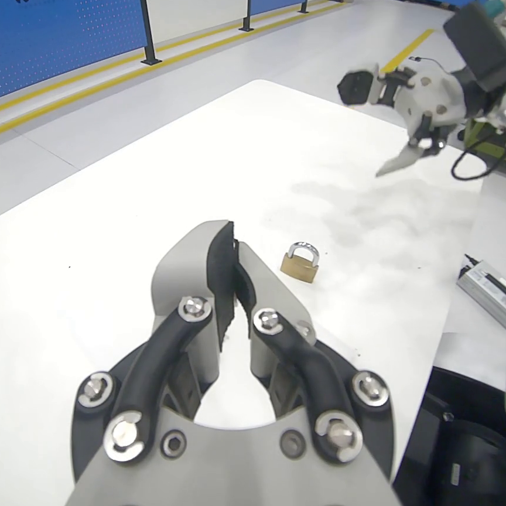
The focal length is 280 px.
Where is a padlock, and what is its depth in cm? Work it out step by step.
Pixel: (301, 264)
Endpoints: (284, 254), (318, 266)
Span in the image = sqrt((318 - 284)**2 + (266 - 254)**2) = 36 px
True span ~ 4.3 cm
Depth = focal length * true span / span in the image = 280 * 4.3 / 36 = 33.4 cm
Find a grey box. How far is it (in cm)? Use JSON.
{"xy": [491, 291], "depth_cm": 110.5}
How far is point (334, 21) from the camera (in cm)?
349.5
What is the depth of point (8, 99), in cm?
167.2
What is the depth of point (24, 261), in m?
0.362
